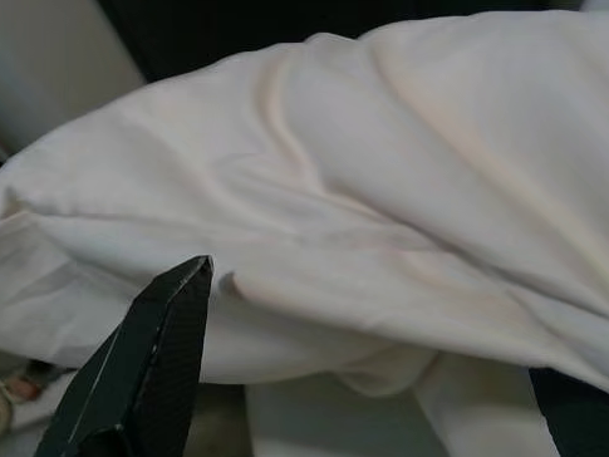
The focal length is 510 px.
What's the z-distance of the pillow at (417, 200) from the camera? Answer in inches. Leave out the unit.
4.5
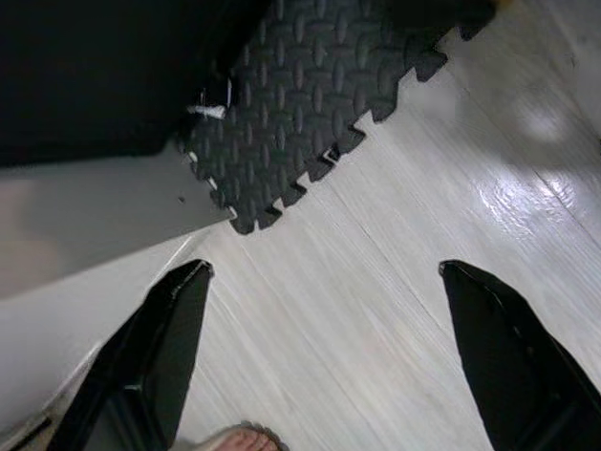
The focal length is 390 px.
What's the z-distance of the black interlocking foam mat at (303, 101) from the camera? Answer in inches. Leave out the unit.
19.6
